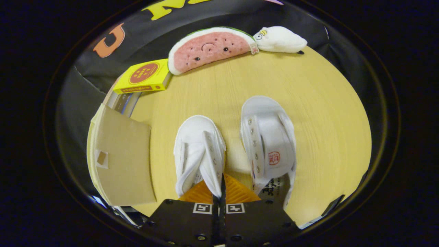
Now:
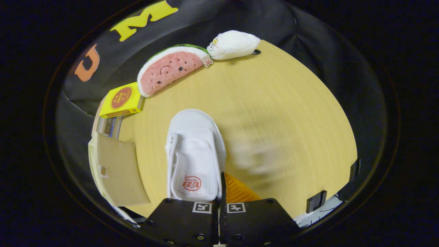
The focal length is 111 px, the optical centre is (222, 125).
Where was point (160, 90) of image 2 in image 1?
[194, 69]
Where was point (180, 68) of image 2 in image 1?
[225, 49]
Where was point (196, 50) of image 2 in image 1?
[244, 35]
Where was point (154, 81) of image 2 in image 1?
[191, 56]
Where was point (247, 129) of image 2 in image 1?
[304, 124]
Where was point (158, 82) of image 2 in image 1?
[196, 59]
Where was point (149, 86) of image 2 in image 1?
[183, 61]
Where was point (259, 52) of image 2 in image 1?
[303, 53]
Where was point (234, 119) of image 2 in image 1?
[291, 111]
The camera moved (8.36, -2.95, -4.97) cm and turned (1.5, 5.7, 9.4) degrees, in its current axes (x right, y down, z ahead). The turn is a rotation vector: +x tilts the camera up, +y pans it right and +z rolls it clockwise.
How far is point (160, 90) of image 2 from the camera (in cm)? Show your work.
In image 1: (194, 69)
Lens distortion: too large to triangulate
Depth ~ 37.4 cm
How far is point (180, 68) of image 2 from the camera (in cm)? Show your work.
In image 1: (225, 49)
Lens distortion: too large to triangulate
Depth ~ 30.3 cm
